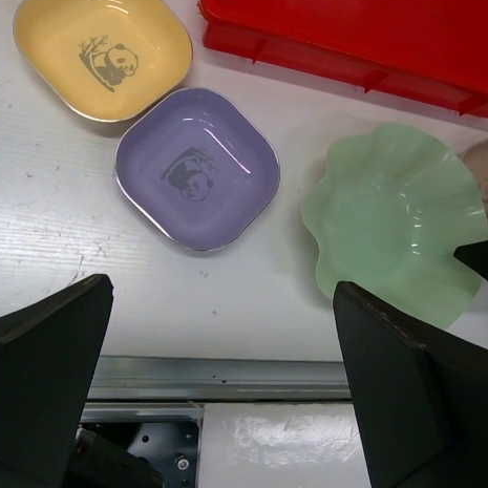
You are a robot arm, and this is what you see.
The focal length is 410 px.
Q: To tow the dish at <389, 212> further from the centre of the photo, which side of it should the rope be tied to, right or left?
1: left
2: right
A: 2: right
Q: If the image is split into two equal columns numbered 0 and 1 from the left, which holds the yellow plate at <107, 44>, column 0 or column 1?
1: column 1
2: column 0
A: 2: column 0
